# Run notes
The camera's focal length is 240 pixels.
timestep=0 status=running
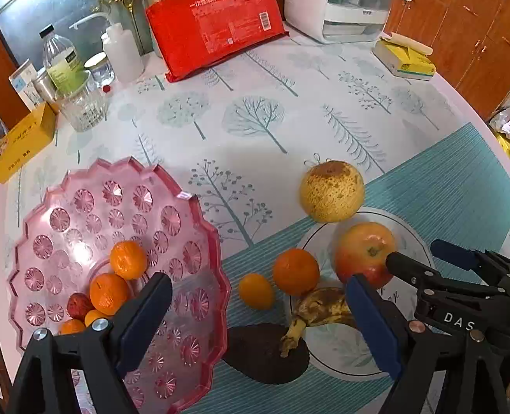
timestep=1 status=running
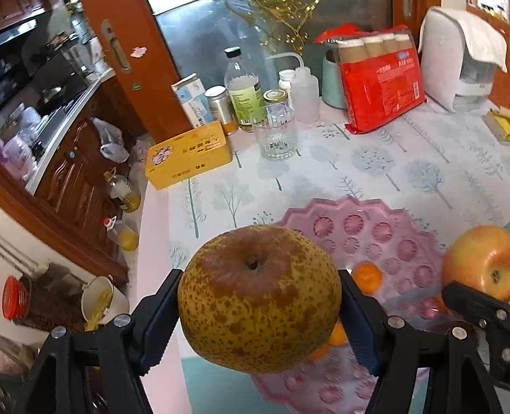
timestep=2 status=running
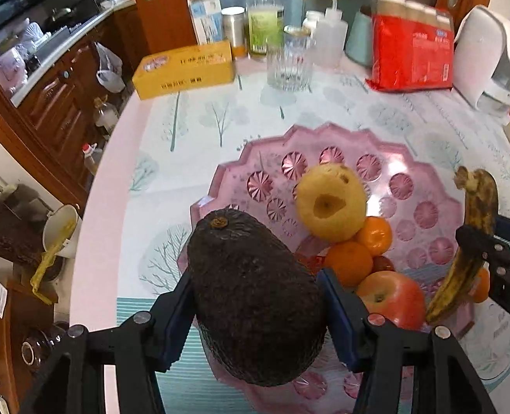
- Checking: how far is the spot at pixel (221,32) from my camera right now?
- around 15.6 inches
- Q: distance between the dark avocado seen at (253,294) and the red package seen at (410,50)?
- around 19.4 inches
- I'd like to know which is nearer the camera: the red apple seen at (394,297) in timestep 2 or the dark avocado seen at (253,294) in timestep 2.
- the dark avocado
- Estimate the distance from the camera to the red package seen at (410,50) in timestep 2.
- around 12.0 inches
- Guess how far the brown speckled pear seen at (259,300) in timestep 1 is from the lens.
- around 2.9 inches
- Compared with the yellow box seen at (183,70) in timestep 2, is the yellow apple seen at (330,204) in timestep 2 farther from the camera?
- no
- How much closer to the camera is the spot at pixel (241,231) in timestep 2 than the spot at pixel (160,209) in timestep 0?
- 5.0 inches
